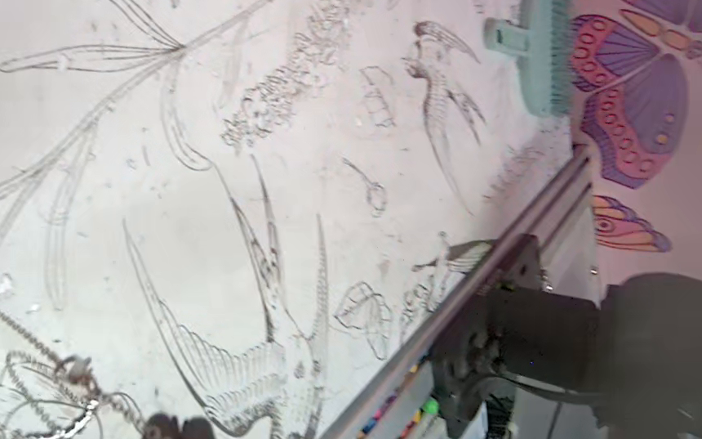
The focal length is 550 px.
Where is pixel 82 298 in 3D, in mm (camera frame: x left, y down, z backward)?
(98, 29, -190)

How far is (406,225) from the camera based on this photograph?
0.39 meters

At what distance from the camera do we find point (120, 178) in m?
0.20

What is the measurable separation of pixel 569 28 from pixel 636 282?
26.9cm

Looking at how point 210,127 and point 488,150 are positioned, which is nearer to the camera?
point 210,127

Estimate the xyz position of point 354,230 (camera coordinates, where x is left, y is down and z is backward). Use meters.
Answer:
(0.001, 0.005, -0.342)

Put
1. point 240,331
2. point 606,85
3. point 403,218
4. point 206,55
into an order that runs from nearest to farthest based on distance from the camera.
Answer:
point 206,55 → point 240,331 → point 403,218 → point 606,85

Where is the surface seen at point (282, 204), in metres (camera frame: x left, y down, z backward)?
(0.036, -0.007, -0.284)

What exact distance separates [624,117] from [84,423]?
657mm

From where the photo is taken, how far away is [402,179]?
38.4 cm

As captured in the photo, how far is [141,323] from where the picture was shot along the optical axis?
215mm

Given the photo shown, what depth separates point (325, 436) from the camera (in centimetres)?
33.2

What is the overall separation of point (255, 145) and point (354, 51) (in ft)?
0.33

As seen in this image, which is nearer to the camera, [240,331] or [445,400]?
[240,331]

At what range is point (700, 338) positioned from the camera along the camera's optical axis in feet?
1.41

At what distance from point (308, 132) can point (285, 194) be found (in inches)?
1.39

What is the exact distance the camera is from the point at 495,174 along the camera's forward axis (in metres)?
0.51

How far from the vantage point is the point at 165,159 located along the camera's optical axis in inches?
8.51

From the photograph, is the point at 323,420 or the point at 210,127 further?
the point at 323,420

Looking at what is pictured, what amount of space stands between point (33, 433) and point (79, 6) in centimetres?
14.3

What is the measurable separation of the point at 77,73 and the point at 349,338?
0.729ft

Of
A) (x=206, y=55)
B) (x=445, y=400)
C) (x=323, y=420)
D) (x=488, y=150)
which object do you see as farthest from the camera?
(x=488, y=150)

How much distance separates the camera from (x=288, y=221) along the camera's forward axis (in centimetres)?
28.9
